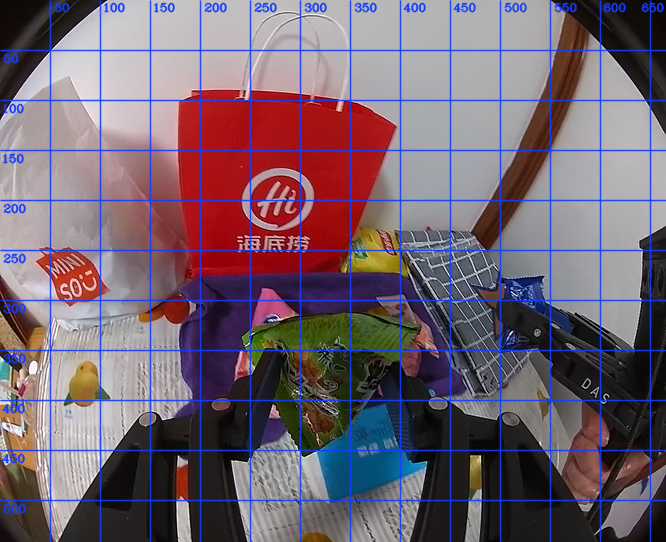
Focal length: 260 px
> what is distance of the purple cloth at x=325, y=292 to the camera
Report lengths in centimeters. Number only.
39
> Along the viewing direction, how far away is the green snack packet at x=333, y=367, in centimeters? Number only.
10
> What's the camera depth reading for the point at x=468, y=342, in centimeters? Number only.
34
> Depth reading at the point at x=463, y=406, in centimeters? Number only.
32
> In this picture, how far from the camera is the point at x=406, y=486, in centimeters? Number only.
23
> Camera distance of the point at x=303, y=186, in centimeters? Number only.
27
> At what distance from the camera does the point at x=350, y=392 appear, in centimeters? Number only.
10
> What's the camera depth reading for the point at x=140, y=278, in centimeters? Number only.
25
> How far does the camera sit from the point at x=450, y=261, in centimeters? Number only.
49
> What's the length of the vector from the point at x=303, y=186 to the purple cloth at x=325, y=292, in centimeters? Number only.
17
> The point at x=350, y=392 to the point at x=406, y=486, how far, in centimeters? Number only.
24
